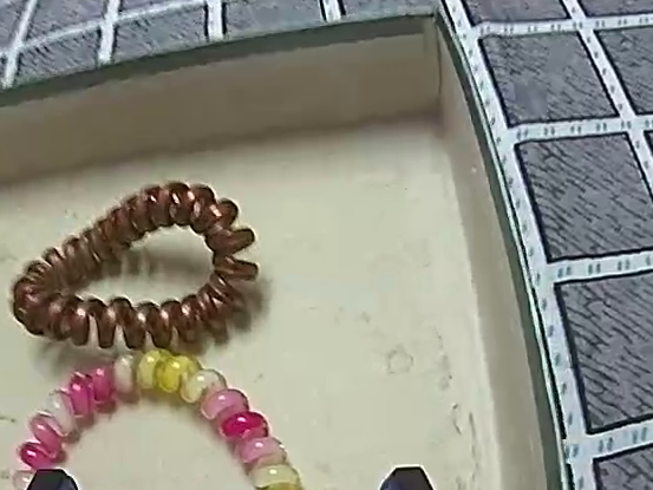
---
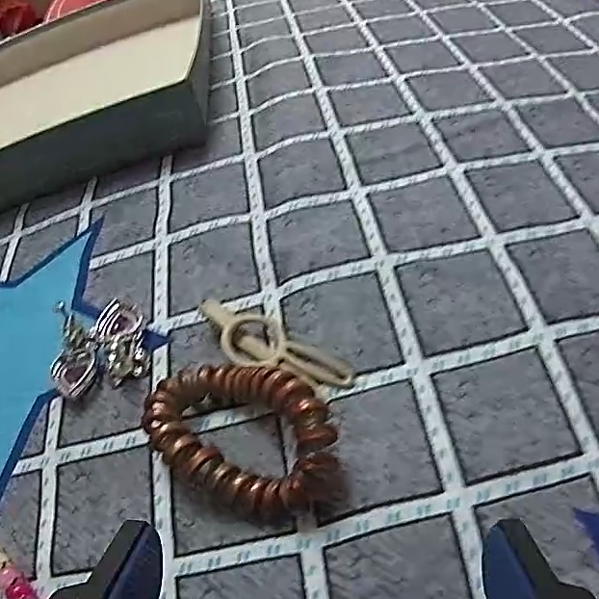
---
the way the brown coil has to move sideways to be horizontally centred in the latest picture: right.
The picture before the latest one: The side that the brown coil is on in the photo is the left.
